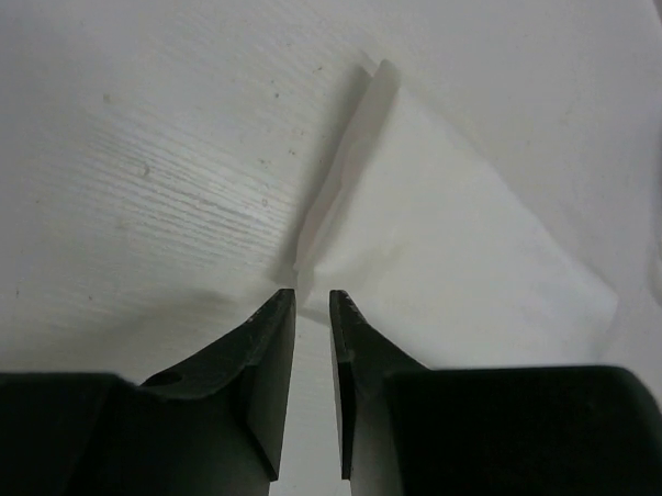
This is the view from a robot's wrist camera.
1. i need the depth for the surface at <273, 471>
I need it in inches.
3.6 inches
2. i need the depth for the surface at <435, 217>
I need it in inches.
8.7 inches
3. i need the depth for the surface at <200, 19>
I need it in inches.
6.2 inches
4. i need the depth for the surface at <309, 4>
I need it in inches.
7.5 inches
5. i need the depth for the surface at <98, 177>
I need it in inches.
5.4 inches
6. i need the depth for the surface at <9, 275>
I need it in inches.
4.8 inches
